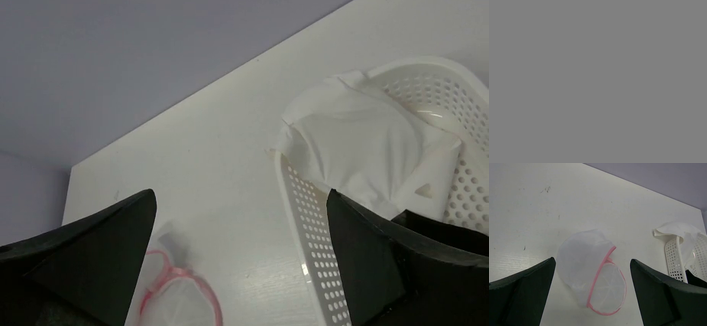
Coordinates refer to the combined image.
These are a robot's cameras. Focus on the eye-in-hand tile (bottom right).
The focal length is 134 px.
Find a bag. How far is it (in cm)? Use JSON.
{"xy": [592, 261], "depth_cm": 43.7}
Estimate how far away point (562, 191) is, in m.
0.468
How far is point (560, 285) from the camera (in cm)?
38.1
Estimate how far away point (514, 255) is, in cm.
35.7
